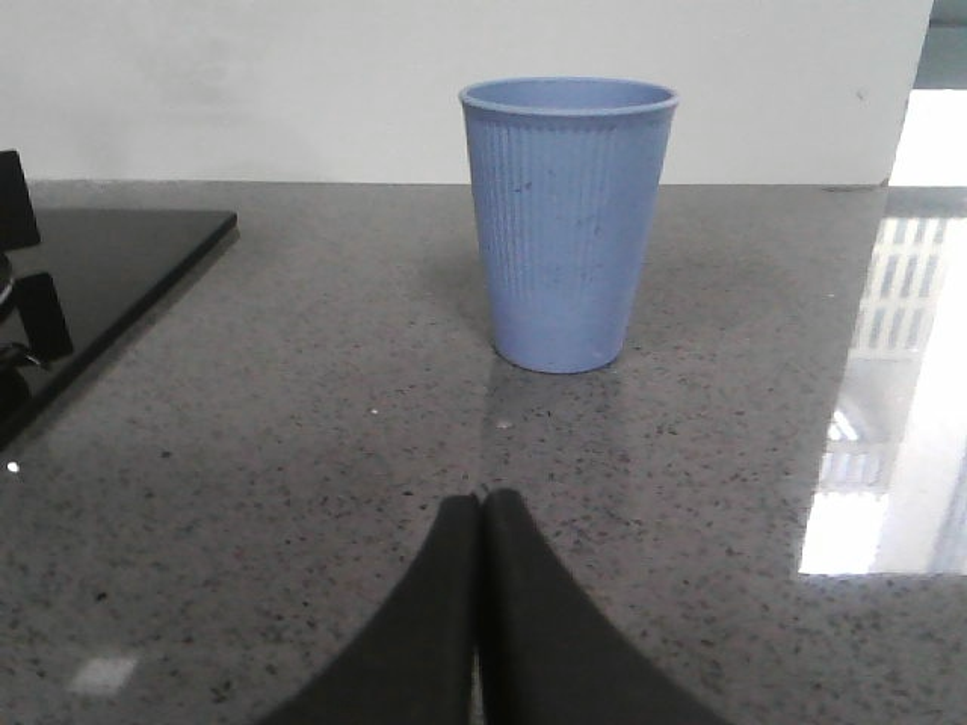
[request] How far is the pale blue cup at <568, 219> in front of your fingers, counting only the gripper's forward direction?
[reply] approximately 16.9 cm
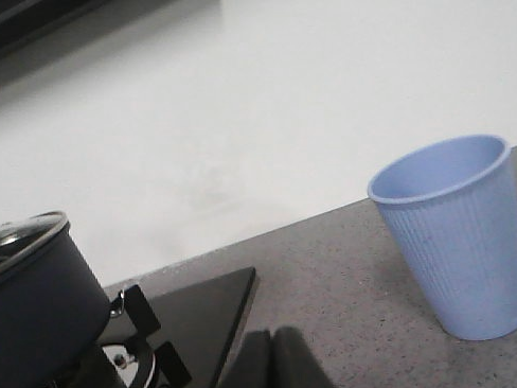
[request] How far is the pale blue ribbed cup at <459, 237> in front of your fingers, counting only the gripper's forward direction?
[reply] approximately 16.4 cm
